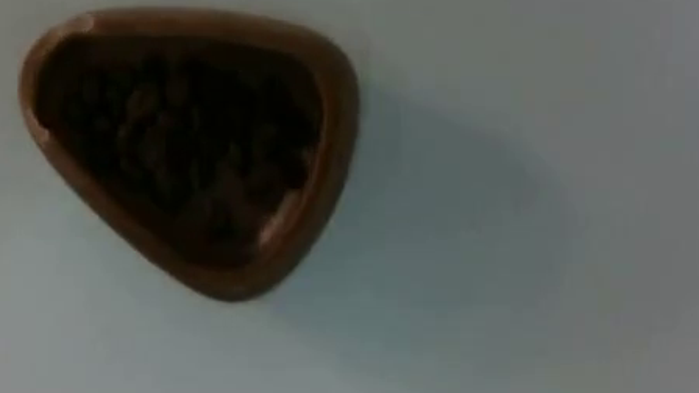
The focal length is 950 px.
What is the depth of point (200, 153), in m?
0.257
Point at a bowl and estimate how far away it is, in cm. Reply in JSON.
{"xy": [200, 127], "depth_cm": 25.7}
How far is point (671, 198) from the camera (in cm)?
25.8
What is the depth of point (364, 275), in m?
0.269
